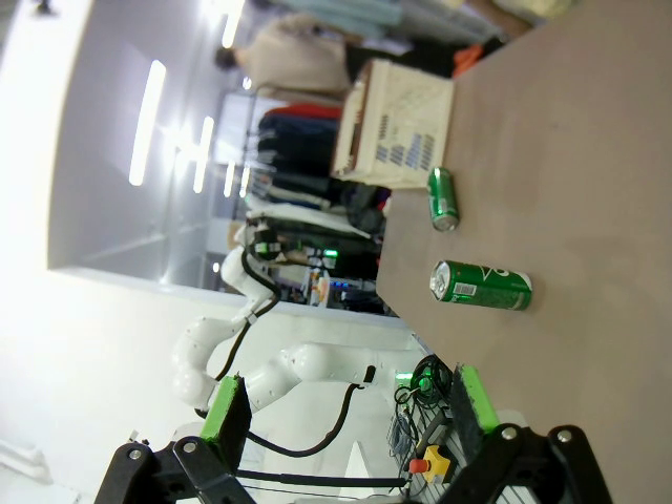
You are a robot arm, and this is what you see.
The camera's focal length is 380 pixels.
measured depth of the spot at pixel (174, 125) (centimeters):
346
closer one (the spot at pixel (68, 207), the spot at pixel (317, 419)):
spot at pixel (317, 419)
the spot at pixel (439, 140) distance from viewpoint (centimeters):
80
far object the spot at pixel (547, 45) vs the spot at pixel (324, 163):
spot at pixel (324, 163)
